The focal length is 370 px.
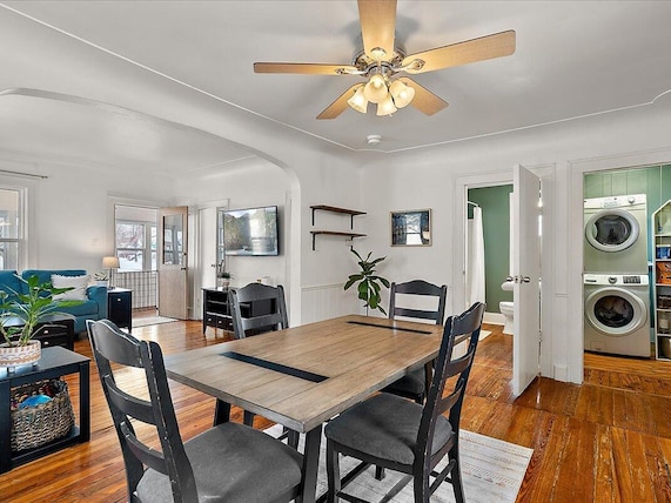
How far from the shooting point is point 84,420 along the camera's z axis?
2.40m

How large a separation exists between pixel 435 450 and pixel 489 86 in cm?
229

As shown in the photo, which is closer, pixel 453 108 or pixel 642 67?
pixel 642 67

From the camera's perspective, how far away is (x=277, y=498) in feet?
3.87

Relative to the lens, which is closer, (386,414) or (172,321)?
(386,414)

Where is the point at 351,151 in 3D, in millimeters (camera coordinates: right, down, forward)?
(187, -1121, 4157)

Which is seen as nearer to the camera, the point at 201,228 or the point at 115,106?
the point at 115,106

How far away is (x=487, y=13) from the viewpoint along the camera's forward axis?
1.76 m

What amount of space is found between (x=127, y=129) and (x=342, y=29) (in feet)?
10.3

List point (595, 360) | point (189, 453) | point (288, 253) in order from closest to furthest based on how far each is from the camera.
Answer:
point (189, 453), point (595, 360), point (288, 253)

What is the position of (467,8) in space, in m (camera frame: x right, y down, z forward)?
(0.62, -1.13, 1.72)

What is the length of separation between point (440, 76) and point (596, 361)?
366 cm

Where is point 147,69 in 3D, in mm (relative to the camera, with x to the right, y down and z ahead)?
(-1159, -1122, 2337)

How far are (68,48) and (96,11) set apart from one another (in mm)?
457

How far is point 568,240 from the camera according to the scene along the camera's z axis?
3460mm

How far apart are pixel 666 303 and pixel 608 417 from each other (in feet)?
7.28

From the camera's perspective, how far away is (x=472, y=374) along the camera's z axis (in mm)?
3684

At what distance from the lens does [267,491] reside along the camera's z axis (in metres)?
1.17

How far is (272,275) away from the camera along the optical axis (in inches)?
218

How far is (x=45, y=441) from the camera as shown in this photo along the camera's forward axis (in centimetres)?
226

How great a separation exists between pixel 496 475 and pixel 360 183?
3.59 metres

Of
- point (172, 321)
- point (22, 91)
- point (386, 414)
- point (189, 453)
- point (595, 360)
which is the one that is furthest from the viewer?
point (172, 321)

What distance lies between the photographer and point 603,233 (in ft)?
14.2
